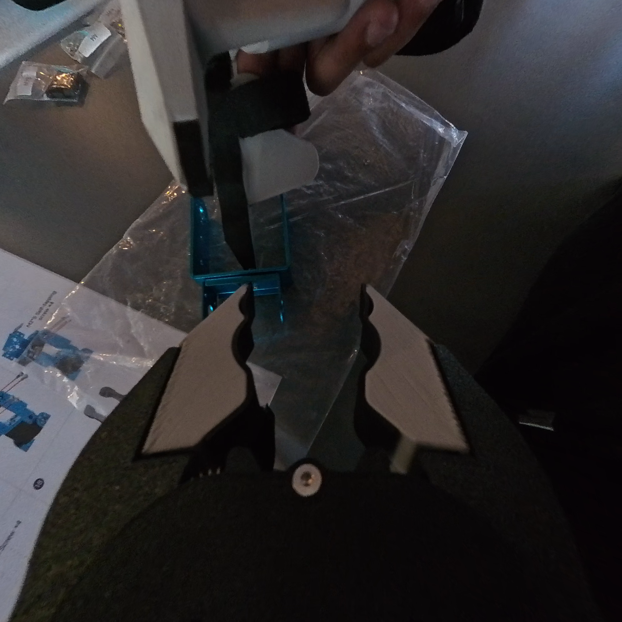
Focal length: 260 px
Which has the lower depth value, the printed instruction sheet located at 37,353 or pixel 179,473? pixel 179,473
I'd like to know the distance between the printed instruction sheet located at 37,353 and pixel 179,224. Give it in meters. about 0.116 meters
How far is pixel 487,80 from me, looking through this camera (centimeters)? about 22.1 centimeters
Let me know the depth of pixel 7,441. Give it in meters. about 0.143 meters
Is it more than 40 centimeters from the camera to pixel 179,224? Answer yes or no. no
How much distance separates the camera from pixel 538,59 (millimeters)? about 228 millimeters
